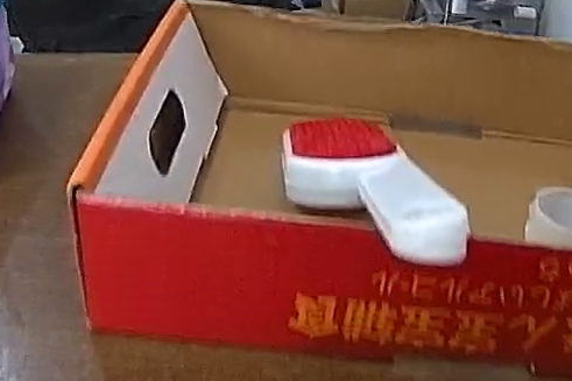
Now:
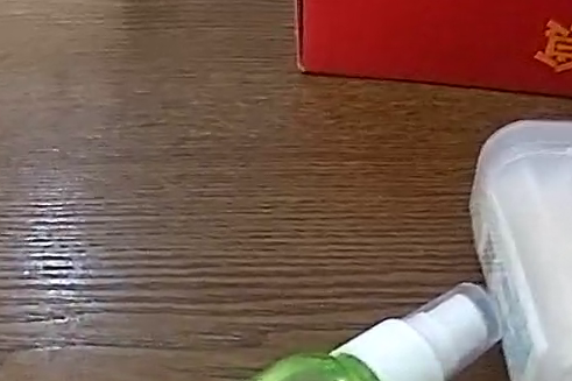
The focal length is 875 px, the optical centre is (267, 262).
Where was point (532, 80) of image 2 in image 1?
[290, 343]
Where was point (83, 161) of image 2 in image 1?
out of view
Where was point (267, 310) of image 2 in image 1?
out of view
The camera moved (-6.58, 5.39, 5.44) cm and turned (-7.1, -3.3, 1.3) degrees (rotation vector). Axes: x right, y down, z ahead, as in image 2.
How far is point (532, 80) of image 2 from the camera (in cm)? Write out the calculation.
Match in image 1: (290, 343)
Lens distortion: too large to triangulate
Depth ≈ 30.1 cm
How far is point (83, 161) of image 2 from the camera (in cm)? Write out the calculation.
Match in image 1: out of view, so can't triangulate
Depth ≈ 27.8 cm
